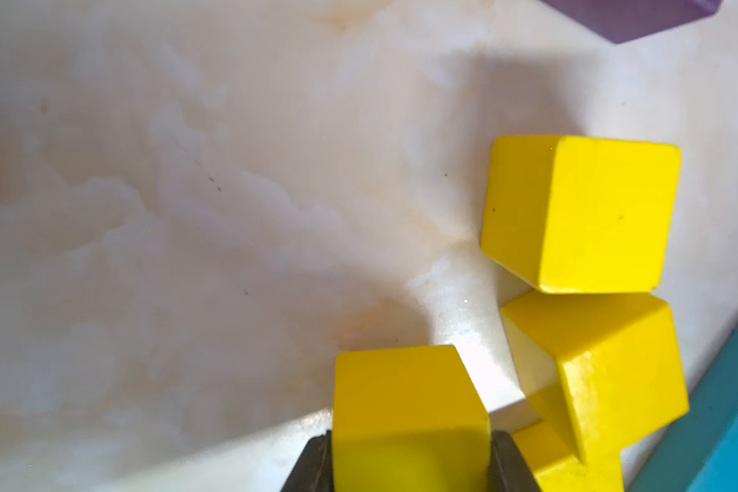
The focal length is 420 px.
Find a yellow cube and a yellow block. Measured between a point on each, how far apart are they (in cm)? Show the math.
Yellow cube: at (409, 414), depth ≈ 8.5 cm
Yellow block: at (579, 196), depth ≈ 8.4 cm
Difference in the image plane ≈ 5.4 cm
Depth difference = 8.5 - 8.4 = 0.1 cm
Total distance = sqrt(difference in the image plane^2 + depth difference^2) = sqrt(5.4^2 + 0.1^2) = 5.4 cm
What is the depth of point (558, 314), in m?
0.103
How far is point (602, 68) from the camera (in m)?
0.112
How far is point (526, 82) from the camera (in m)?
0.108
